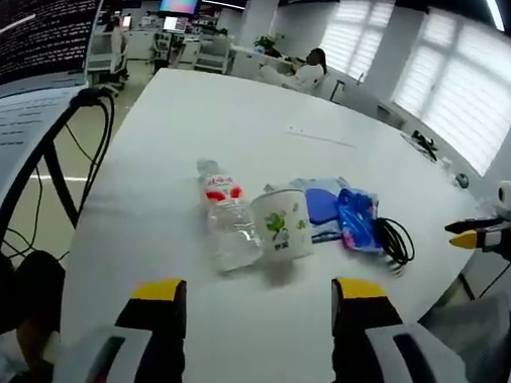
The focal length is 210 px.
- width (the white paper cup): 0.06 meters.
